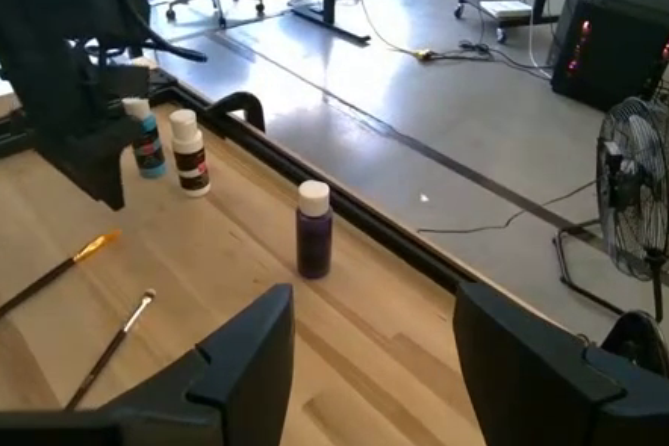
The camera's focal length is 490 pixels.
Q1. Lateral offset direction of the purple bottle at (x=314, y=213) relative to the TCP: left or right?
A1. Left.

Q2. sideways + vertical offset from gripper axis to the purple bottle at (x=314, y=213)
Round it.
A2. 1 inch to the left, 4 inches down.

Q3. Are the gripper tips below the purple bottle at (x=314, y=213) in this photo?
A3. Yes.

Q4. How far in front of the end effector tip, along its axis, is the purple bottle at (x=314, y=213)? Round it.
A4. 12 inches.

